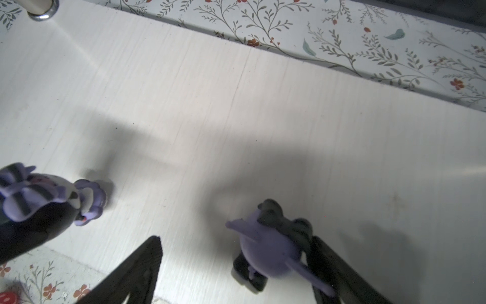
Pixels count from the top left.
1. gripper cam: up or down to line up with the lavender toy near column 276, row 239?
up
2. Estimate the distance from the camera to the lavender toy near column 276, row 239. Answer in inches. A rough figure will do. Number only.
3
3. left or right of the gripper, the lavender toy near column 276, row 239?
right
